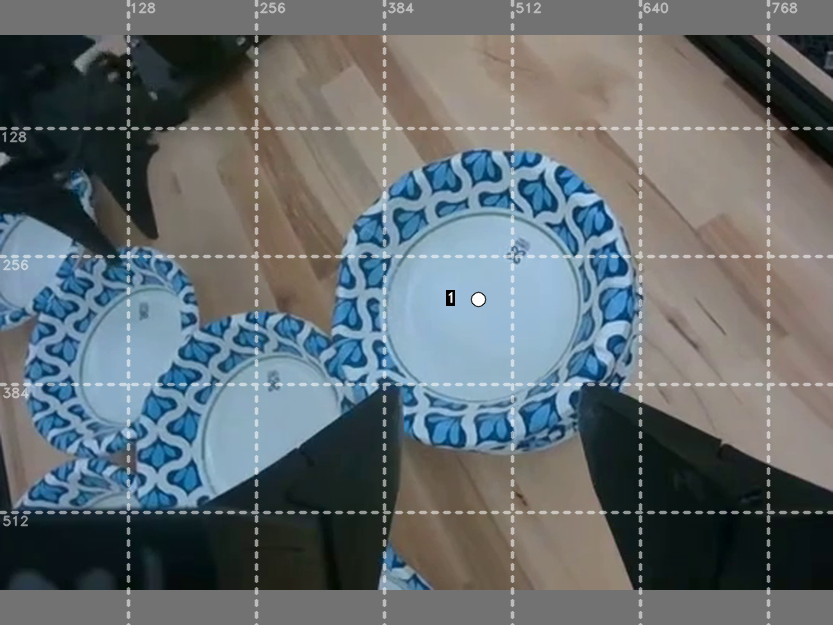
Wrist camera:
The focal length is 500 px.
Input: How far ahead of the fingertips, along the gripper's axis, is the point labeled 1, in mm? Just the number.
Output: 228
